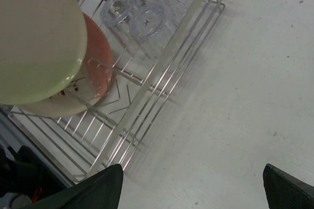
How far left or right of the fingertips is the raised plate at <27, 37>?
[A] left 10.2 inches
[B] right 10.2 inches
A
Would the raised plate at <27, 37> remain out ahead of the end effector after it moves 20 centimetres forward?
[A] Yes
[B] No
A
